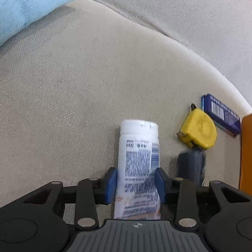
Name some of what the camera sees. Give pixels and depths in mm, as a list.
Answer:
- sofa backrest (205,24): 294 mm
- white tube (138,159): 150 mm
- dark bottle (190,166): 167 mm

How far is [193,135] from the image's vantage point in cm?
20.1

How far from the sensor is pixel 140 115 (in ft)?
0.652

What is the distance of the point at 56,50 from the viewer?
0.603 feet

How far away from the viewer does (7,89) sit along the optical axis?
147 mm

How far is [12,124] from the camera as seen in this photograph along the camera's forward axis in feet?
0.460

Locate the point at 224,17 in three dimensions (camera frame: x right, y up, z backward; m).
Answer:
(0.204, 0.237, -0.274)

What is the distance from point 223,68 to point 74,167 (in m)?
0.391

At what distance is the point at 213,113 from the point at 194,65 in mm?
105

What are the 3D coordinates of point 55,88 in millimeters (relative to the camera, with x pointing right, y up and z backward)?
(-75, 39, -169)

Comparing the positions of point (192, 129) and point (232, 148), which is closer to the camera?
point (192, 129)

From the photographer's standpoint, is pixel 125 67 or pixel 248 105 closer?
pixel 125 67

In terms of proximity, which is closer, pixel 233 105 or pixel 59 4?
pixel 59 4

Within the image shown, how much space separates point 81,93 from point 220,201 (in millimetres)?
161

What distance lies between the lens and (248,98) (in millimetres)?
402

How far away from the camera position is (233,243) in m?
0.040

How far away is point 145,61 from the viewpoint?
23.5 centimetres

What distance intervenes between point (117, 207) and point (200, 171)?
0.306 ft
